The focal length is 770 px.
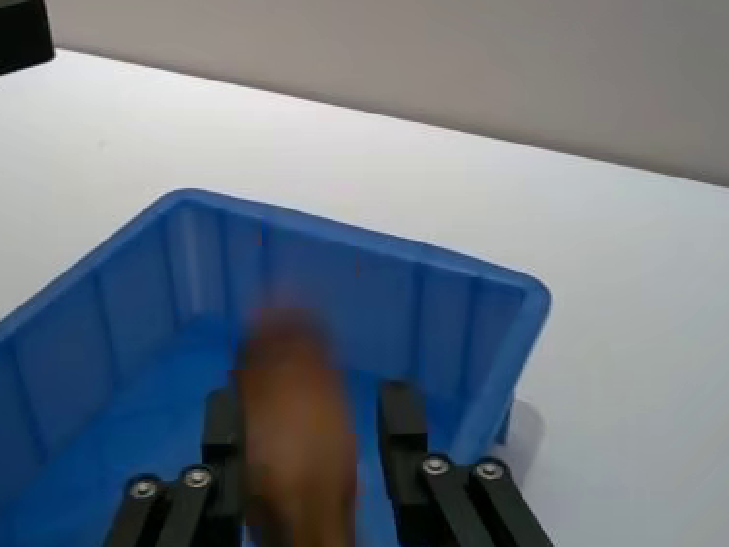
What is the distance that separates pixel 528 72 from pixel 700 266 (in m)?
0.176

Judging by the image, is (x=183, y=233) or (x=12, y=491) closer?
(x=12, y=491)

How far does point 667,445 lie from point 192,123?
38.5cm

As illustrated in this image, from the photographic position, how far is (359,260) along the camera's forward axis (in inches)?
12.79

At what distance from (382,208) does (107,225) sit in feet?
0.553

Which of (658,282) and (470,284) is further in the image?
(658,282)

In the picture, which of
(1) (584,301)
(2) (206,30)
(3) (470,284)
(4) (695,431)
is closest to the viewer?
(3) (470,284)

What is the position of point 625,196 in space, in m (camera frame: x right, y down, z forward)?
(0.162, -0.049, 0.491)

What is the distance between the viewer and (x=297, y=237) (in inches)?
13.07

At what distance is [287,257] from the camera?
34.1cm

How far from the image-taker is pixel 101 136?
0.537 m

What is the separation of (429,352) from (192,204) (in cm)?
12.5

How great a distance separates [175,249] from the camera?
0.350 meters

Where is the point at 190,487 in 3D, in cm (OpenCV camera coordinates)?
(-3.1, 3.8, 13.6)

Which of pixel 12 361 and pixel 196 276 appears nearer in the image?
pixel 12 361

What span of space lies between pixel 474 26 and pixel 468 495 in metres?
0.435

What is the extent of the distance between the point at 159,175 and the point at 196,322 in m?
0.161

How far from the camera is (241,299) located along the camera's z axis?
1.198 feet

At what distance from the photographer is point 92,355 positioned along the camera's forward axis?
0.311 m

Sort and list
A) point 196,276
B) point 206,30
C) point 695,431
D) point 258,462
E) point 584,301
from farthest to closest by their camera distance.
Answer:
point 206,30
point 584,301
point 196,276
point 695,431
point 258,462

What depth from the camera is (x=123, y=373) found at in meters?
0.334

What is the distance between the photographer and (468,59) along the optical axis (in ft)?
1.754

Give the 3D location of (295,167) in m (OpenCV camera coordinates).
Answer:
(-0.047, -0.071, 0.511)
